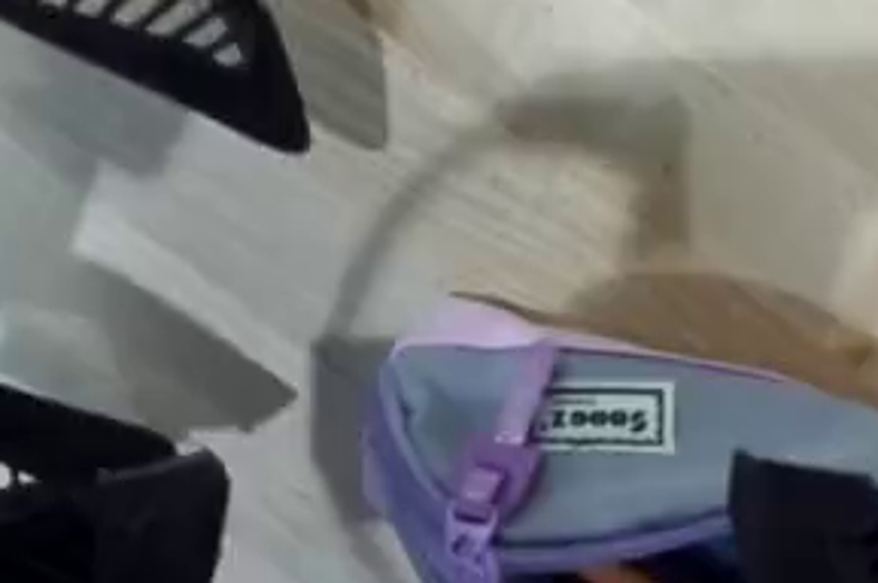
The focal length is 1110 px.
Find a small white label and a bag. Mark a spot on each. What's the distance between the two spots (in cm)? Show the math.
Small white label: pixel (609, 417), depth ≈ 27.9 cm
Bag: pixel (554, 438), depth ≈ 27.5 cm
Offset in the image plane ≈ 1.5 cm
Depth offset = 27.9 - 27.5 = 0.4 cm
Distance = √(offset in the image plane² + depth offset²) = √(1.5² + 0.4²) = 1.6 cm
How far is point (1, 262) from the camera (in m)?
0.348
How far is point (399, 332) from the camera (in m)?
0.336
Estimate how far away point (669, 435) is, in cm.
27.2
